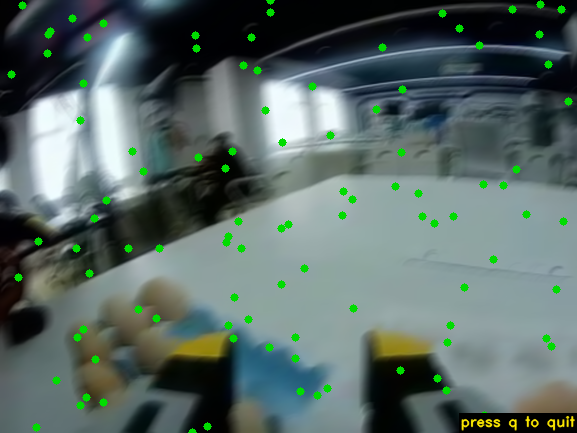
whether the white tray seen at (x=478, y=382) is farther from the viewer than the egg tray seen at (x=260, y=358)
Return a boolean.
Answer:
false
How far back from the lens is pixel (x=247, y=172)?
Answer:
approximately 203.0 cm
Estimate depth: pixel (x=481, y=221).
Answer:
approximately 38.2 cm
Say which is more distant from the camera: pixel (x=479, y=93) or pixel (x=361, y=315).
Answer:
pixel (x=479, y=93)
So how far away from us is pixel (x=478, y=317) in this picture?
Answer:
approximately 18.1 cm
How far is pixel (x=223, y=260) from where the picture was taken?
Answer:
approximately 41.3 cm
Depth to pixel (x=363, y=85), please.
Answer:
approximately 550.8 cm
